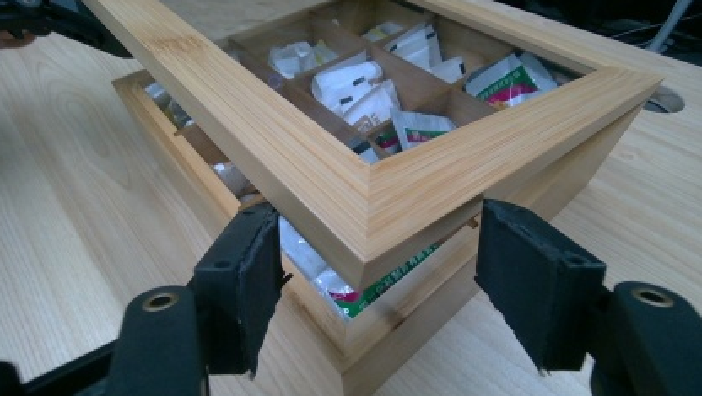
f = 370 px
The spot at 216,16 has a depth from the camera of 45.4 cm.
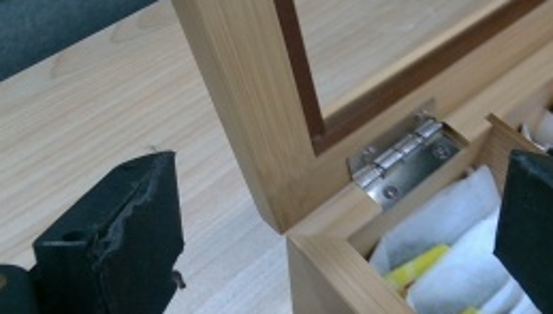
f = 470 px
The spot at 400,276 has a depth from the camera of 14.8 cm.
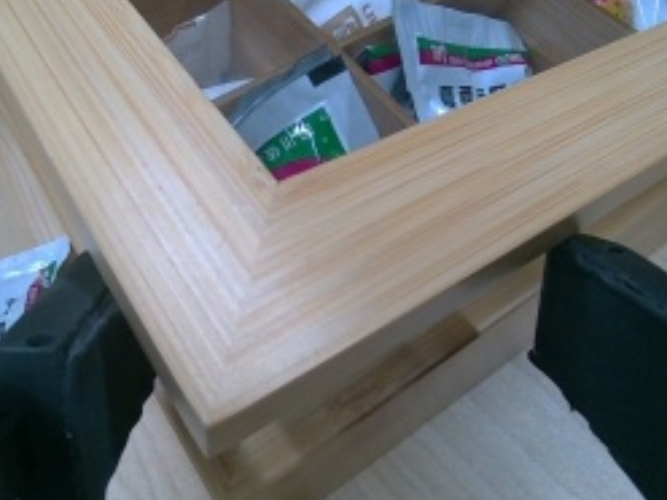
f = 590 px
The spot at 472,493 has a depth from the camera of 17.1 cm.
